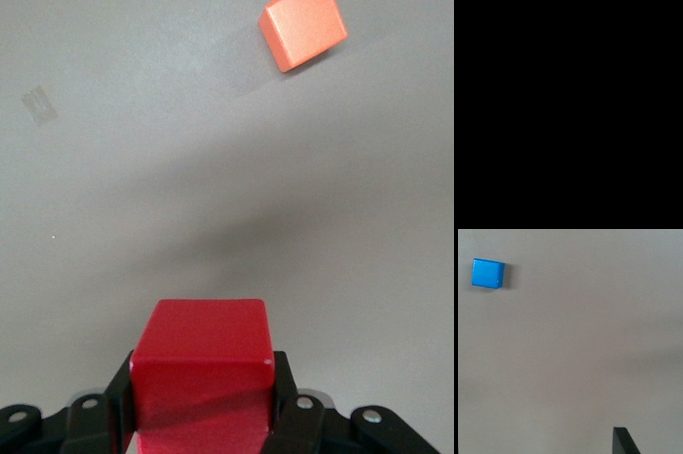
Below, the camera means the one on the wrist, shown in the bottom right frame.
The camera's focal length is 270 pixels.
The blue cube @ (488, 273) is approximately 5.9 centimeters in width.
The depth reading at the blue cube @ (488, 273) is 49.1 centimeters.
